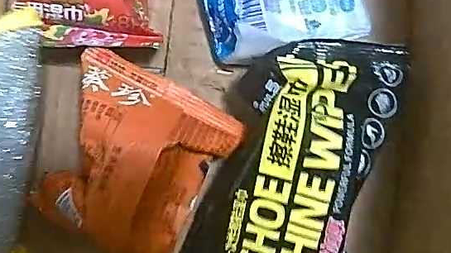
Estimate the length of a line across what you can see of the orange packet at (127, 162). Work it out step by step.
Real size: about 8.3 cm
Opposite edges: (89, 234), (170, 81)
Apparent size = sqrt((170 - 89)^2 + (234 - 81)^2) = 173 px
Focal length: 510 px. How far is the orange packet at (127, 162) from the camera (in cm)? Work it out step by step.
Depth = focal length * real size / apparent size = 510 * 8.3 / 173 = 24.5 cm
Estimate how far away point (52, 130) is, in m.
0.270
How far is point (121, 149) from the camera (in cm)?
23.4
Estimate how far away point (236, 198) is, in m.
0.235
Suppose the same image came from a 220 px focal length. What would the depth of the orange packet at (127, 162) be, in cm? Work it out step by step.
Depth = focal length * real size / apparent size = 220 * 8.3 / 173 = 10.6 cm
